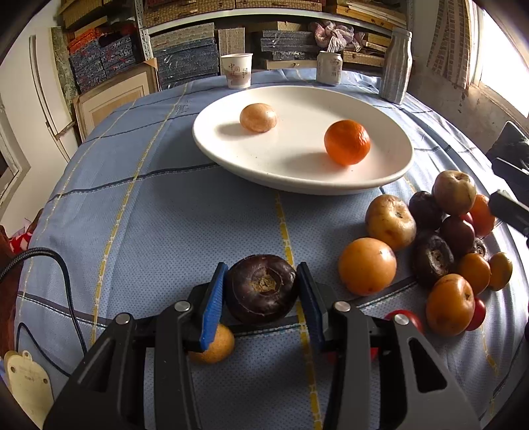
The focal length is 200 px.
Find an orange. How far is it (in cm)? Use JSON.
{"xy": [347, 142], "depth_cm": 15.7}
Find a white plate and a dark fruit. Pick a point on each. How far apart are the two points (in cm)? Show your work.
White plate: pixel (287, 157), depth ≈ 19.7 cm
Dark fruit: pixel (260, 288), depth ≈ 10.2 cm
Offset in the image plane ≈ 10.1 cm
Depth offset = 19.7 - 10.2 = 9.5 cm
Straight-line distance = √(offset in the image plane² + depth offset²) = √(10.1² + 9.5²) = 13.9 cm
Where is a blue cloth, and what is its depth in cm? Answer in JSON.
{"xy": [142, 217], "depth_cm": 16.7}
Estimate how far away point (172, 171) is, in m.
0.20
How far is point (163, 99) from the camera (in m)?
0.39
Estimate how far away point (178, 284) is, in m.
0.13
